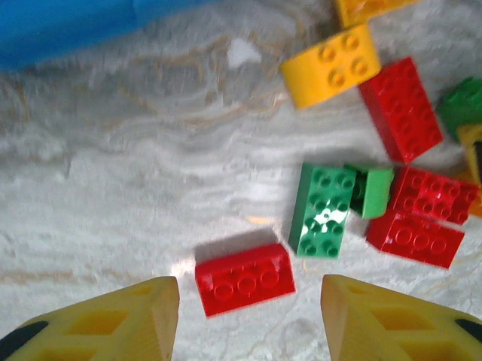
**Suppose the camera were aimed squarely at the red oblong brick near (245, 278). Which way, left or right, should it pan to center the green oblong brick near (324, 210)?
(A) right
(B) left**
A

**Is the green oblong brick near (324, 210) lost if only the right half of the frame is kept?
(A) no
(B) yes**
A

